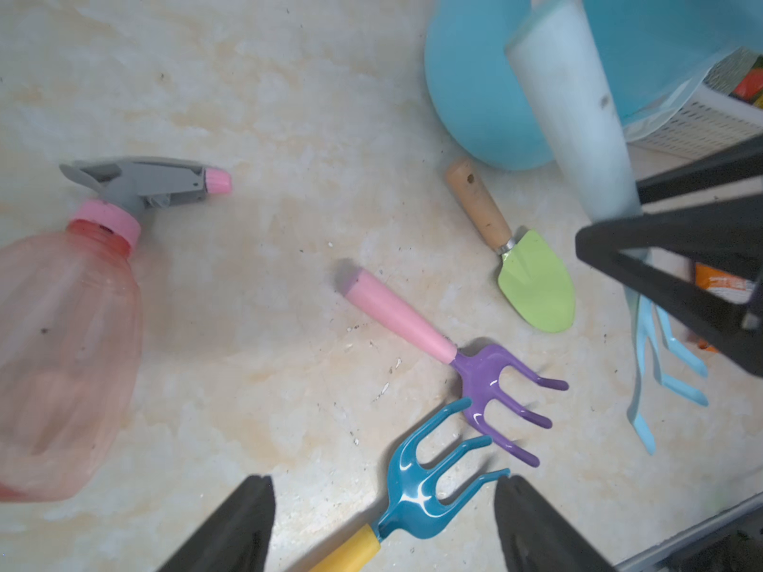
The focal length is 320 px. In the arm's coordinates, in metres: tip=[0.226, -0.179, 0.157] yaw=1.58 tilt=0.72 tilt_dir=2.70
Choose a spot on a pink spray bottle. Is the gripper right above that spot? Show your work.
Pink spray bottle: pixel (25, 330)
Where the gripper would land: (303, 411)
Gap right in the image ≈ -0.126 m
Gap up in the image ≈ 0.046 m
Image right, in the arm's axes = (cos(yaw), sin(yaw)) = (cos(1.58), sin(1.58)) = (-0.009, 1.000)
Image up, in the arm's axes = (-sin(yaw), cos(yaw)) = (-1.000, -0.009)
Move = gap right × image right + gap up × image up = -0.126 × (-0.009, 1.000) + 0.046 × (-1.000, -0.009) = (-0.045, -0.126) m
Goal = tip + move = (0.226, -0.179) + (-0.045, -0.126) = (0.181, -0.305) m
Distance to move = √((-0.045)² + (-0.126)²) = 0.134 m
Lined up (within 0.02 m)? 0.134 ≥ 0.02, so no
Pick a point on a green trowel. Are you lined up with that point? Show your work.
Green trowel: pixel (534, 279)
Where the gripper would land: (303, 411)
Gap right in the image ≈ 0.211 m
Gap up in the image ≈ 0.104 m
Image right, in the arm's axes = (cos(yaw), sin(yaw)) = (cos(1.58), sin(1.58)) = (-0.009, 1.000)
Image up, in the arm's axes = (-sin(yaw), cos(yaw)) = (-1.000, -0.009)
Move = gap right × image right + gap up × image up = 0.211 × (-0.009, 1.000) + 0.104 × (-1.000, -0.009) = (-0.106, 0.210) m
Goal = tip + move = (0.226, -0.179) + (-0.106, 0.210) = (0.120, 0.031) m
Distance to move = √((-0.106)² + 0.210²) = 0.235 m
Lined up (within 0.02 m)? 0.235 ≥ 0.02, so no
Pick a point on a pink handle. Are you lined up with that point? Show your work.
Pink handle: pixel (366, 292)
Where the gripper would land: (303, 411)
Gap right in the image ≈ 0.038 m
Gap up in the image ≈ 0.078 m
Image right, in the arm's axes = (cos(yaw), sin(yaw)) = (cos(1.58), sin(1.58)) = (-0.009, 1.000)
Image up, in the arm's axes = (-sin(yaw), cos(yaw)) = (-1.000, -0.009)
Move = gap right × image right + gap up × image up = 0.038 × (-0.009, 1.000) + 0.078 × (-1.000, -0.009) = (-0.078, 0.037) m
Goal = tip + move = (0.226, -0.179) + (-0.078, 0.037) = (0.148, -0.142) m
Distance to move = √((-0.078)² + 0.037²) = 0.086 m
Lined up (within 0.02 m)? 0.086 ≥ 0.02, so no
